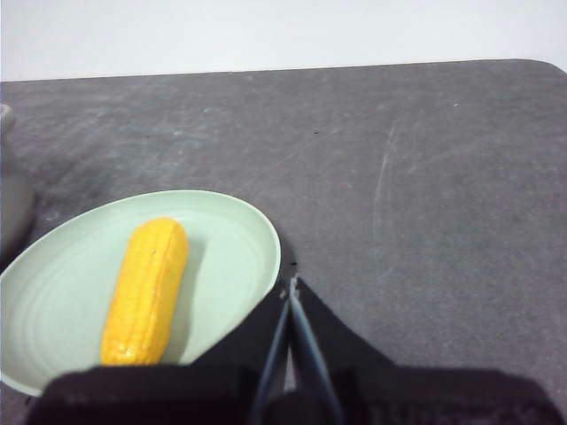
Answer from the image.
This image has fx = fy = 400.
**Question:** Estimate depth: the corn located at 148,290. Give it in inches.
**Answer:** 9.7 inches

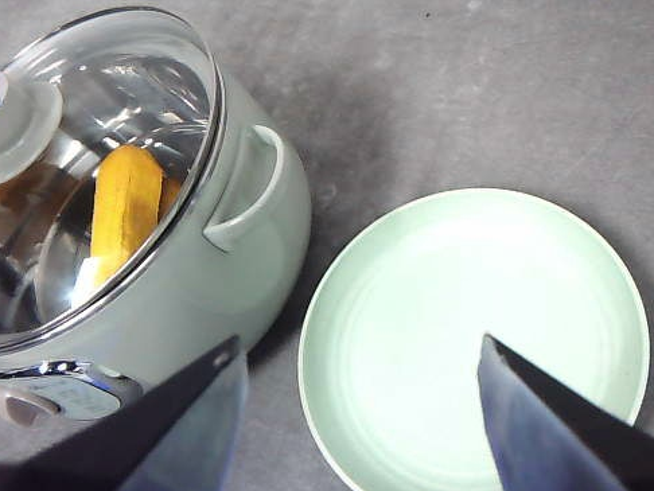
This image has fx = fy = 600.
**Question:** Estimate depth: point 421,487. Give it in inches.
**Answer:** 13.0 inches

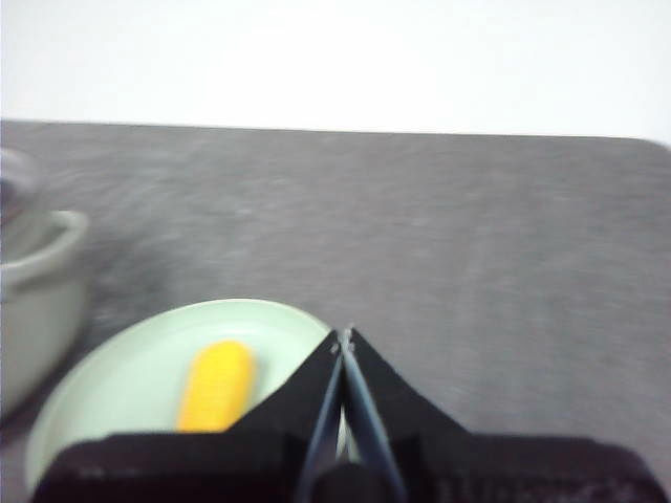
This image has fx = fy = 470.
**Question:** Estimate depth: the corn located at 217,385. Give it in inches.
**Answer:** 11.9 inches

